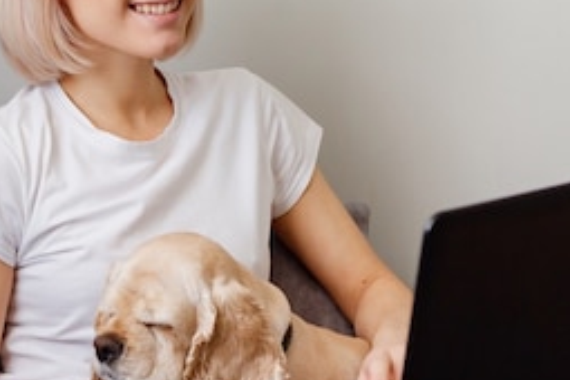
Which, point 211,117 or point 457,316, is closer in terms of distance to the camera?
point 457,316

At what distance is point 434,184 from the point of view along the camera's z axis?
236 cm

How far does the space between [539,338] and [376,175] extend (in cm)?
111

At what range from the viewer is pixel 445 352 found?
118cm

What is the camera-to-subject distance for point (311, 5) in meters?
2.28

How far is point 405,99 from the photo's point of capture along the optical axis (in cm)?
233

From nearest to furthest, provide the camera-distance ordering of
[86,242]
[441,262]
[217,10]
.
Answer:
[441,262] → [86,242] → [217,10]

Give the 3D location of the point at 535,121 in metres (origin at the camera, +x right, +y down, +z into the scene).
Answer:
(0.37, -0.10, 2.36)

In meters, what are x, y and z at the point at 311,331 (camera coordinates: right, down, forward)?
(0.03, 0.15, 1.62)

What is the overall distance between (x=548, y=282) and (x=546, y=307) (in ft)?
0.07

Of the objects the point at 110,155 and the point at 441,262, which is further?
the point at 110,155

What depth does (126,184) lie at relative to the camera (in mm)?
1728

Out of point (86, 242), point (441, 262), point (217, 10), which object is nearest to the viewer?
point (441, 262)

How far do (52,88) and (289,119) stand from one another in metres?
0.31

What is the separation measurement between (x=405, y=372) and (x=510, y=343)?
111 mm

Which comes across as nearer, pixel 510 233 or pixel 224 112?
pixel 510 233

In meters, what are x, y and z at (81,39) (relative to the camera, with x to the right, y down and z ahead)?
(-0.23, -0.17, 1.74)

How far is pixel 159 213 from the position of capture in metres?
1.74

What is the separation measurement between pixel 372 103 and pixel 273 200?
1.49ft

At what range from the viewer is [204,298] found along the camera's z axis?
1.48 m

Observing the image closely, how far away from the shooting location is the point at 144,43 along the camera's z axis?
171 cm

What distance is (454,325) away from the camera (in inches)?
46.3

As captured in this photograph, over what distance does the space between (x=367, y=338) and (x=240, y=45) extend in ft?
2.09
